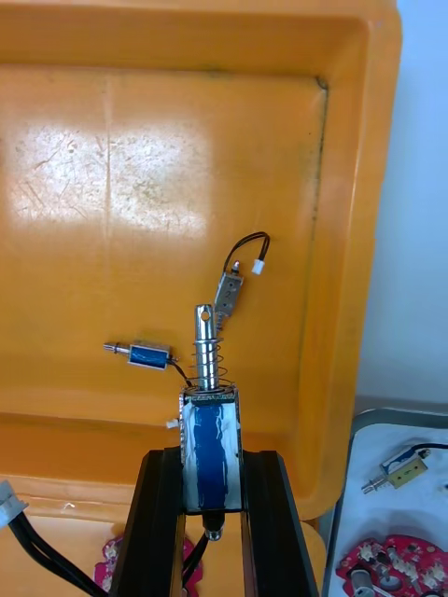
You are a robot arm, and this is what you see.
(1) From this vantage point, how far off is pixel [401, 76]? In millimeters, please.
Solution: 249 mm
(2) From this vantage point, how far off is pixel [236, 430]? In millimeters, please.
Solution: 94 mm
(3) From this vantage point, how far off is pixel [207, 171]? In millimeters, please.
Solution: 264 mm
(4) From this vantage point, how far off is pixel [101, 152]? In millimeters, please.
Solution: 265 mm
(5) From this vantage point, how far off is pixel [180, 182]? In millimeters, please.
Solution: 266 mm
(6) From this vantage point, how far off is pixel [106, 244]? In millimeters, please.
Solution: 275 mm
